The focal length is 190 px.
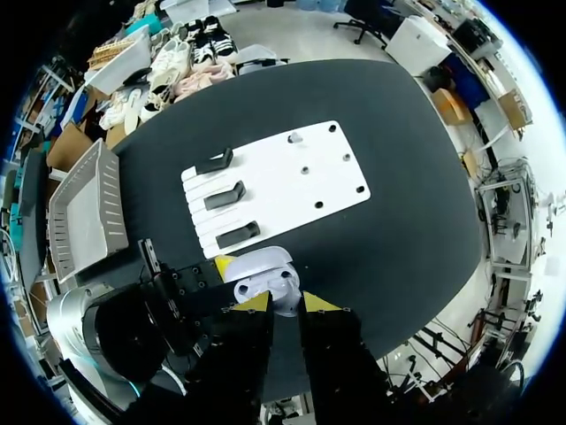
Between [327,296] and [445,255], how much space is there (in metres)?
0.32

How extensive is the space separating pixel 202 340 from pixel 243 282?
10.73 inches

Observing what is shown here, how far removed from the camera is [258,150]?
0.962 feet

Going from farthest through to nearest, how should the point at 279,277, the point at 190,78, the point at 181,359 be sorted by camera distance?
the point at 190,78 > the point at 181,359 > the point at 279,277

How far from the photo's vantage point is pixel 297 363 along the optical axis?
0.959 feet

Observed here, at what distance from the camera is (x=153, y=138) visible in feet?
0.95

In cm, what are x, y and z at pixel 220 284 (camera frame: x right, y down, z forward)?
(-5.6, 5.2, 14.4)

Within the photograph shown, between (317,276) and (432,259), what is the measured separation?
27.8 cm

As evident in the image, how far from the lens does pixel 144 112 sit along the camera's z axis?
460 millimetres

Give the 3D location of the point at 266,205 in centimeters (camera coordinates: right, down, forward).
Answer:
(-3.2, -2.6, 29.1)

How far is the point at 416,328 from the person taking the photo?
0.31 meters

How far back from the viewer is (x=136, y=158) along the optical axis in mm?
285

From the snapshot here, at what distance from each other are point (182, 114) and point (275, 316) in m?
0.43

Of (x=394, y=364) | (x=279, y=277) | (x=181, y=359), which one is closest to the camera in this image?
(x=279, y=277)

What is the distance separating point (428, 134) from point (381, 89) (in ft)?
0.53

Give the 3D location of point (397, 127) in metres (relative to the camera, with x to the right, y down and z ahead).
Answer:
(0.248, -0.214, 0.325)

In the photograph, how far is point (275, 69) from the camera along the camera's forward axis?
12.31 inches

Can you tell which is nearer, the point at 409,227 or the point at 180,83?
the point at 409,227

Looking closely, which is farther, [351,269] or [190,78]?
[190,78]

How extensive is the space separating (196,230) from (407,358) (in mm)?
1935

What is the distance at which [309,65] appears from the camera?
1.047ft

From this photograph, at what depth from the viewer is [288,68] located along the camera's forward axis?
315mm

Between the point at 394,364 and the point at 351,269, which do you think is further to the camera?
the point at 394,364
